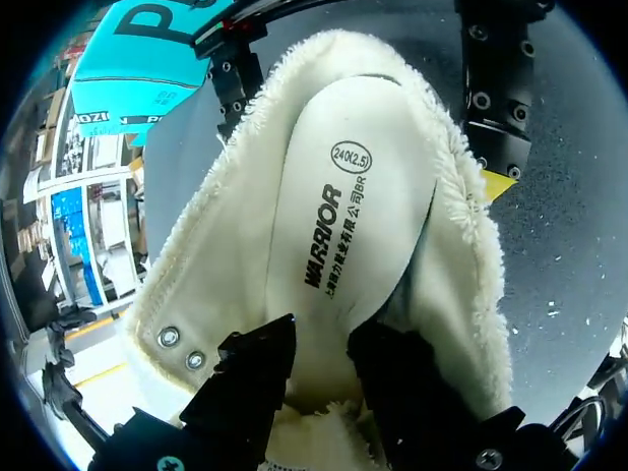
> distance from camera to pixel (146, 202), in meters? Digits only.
0.328
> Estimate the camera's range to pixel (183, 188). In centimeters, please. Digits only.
21.4
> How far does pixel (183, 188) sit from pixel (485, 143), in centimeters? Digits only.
27.2
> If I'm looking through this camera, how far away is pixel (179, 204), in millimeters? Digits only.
226
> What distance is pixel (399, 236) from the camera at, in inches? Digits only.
2.8
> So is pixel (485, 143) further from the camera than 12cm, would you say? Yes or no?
no
